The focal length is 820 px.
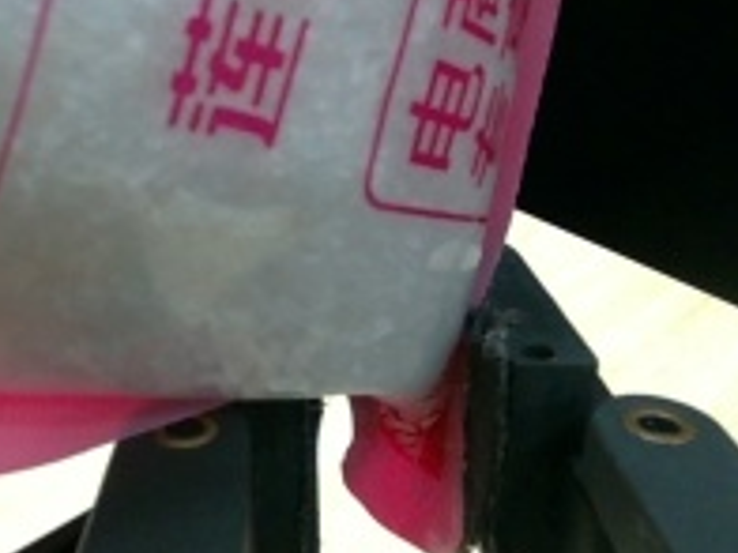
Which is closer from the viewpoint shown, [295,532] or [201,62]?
[201,62]

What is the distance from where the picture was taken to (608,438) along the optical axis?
0.240ft

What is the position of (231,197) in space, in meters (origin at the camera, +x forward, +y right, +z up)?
(0.062, -0.011, 0.006)

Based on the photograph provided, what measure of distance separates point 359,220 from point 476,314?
22 mm

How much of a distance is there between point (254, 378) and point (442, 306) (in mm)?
20

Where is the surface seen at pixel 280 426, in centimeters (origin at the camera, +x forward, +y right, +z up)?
(7.7, -0.9, -1.4)

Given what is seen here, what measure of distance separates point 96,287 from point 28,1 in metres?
0.021

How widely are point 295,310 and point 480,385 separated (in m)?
0.022

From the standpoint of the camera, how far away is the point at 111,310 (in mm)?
61

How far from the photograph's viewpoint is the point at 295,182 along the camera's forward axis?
64 millimetres

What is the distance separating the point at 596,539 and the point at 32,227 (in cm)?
5.5

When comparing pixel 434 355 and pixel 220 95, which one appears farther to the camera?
pixel 434 355

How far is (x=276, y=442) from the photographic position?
7.8cm

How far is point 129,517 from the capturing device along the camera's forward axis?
61 millimetres

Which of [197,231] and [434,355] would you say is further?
[434,355]

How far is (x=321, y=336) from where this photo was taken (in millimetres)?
73

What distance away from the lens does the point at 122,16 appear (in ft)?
0.168

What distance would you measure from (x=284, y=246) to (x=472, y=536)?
1.50 inches

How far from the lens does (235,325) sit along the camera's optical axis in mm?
68

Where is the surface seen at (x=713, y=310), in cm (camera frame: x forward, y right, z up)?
(31.4, 12.7, -1.2)

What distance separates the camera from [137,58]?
2.08 inches
